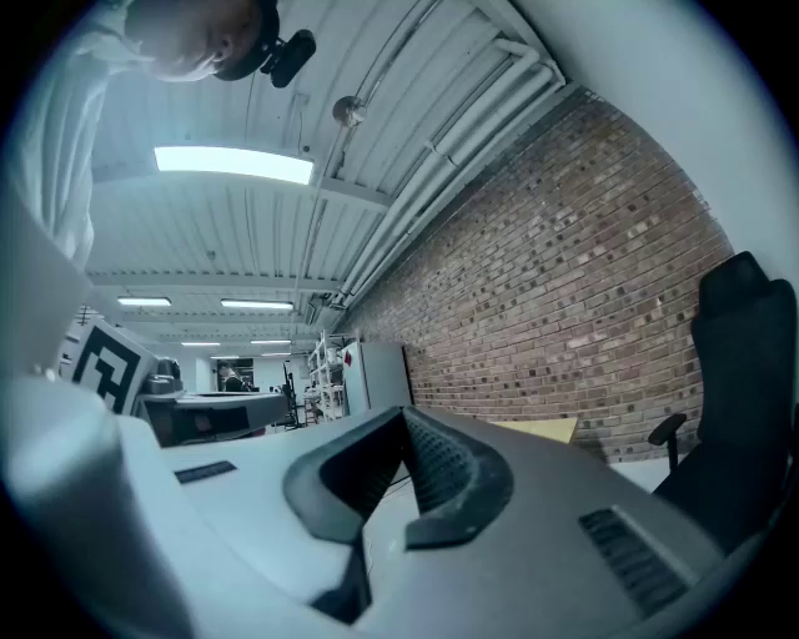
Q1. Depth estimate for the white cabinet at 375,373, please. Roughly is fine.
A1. Approximately 1862 millimeters

